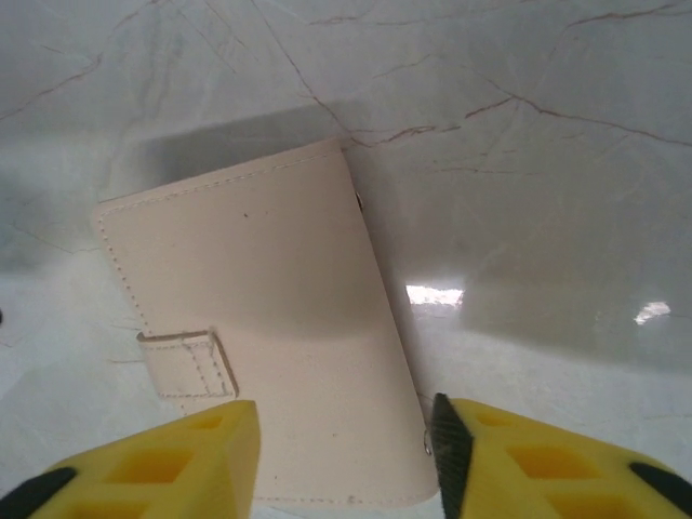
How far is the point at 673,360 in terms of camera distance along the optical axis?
0.09 m

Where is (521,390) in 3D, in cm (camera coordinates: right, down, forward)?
(4.8, 3.4, 11.2)

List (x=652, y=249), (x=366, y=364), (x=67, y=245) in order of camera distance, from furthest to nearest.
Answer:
(x=67, y=245) → (x=366, y=364) → (x=652, y=249)

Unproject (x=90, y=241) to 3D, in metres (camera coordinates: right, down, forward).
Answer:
(-0.091, -0.007, 0.152)

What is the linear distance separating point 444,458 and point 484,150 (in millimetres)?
64

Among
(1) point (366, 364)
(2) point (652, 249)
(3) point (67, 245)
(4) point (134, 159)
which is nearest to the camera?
(2) point (652, 249)

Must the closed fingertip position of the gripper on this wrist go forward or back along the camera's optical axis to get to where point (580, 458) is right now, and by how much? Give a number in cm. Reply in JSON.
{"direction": "back", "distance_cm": 2.9}

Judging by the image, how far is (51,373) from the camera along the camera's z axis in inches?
7.92

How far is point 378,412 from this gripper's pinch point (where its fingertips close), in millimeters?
22

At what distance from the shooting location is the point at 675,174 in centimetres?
8.1

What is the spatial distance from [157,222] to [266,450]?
0.07 metres

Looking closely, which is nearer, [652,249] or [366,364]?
[652,249]

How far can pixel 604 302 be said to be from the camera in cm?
9.5

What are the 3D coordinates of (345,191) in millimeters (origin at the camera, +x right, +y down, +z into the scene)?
(1, -16, 97)

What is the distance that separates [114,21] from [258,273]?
0.08 meters

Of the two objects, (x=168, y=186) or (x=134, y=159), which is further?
(x=134, y=159)

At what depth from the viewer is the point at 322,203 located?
96 millimetres

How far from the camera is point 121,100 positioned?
0.12 metres

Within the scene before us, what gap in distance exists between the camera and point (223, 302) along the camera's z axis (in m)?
0.11

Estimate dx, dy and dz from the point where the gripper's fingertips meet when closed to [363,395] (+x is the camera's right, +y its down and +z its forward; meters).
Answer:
(0.005, 0.000, 0.019)

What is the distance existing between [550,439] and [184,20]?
4.80 inches

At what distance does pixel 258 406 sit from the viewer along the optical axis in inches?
4.79

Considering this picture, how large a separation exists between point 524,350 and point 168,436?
84mm

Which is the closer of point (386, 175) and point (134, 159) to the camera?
point (386, 175)

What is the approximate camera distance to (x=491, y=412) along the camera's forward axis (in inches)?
3.18

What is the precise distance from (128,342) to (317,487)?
0.10 meters

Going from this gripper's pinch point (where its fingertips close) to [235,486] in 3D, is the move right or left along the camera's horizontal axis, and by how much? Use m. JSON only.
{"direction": "left", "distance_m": 0.020}
